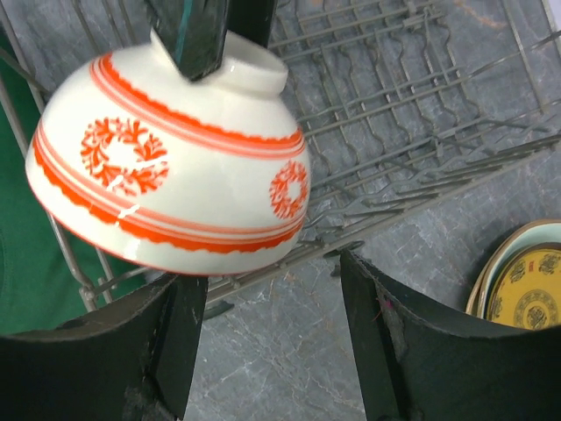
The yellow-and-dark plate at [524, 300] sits 33.0 cm from the camera.
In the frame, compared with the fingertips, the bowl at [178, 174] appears higher.
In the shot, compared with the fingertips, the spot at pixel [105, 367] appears lower.
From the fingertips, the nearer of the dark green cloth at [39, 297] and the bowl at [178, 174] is the bowl.
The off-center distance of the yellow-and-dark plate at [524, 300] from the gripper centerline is 24.2 cm to the right.
